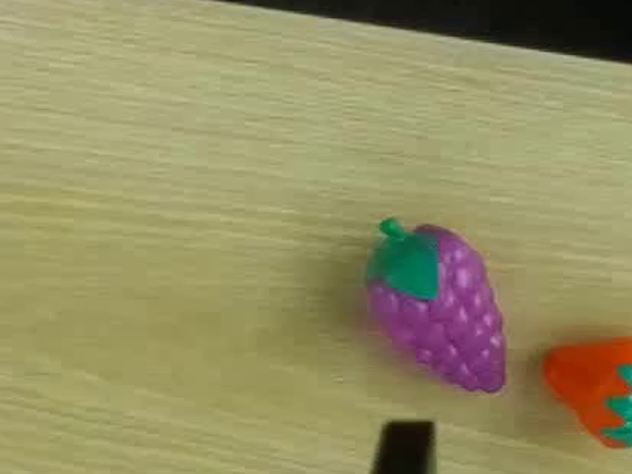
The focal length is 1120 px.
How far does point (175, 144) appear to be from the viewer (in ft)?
1.564

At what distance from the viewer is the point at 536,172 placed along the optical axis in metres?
0.445

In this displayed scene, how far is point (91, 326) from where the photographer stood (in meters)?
0.501

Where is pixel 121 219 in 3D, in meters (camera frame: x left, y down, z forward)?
(0.077, -0.006, 0.489)

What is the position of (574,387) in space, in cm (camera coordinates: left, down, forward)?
(-10.1, 5.9, 43.1)

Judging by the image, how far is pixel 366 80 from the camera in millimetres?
453

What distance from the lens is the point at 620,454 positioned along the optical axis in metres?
0.460

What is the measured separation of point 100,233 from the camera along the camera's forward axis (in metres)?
0.492

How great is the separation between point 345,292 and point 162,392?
9.2 cm

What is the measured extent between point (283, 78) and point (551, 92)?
0.106m

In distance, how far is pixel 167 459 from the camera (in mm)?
507

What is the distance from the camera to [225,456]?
50.0 centimetres

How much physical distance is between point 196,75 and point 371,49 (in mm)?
71

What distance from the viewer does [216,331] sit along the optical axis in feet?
1.606

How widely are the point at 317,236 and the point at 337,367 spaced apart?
0.187ft

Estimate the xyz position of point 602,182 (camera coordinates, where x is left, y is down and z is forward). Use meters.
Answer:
(-0.113, -0.022, 0.439)

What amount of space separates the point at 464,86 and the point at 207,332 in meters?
0.151
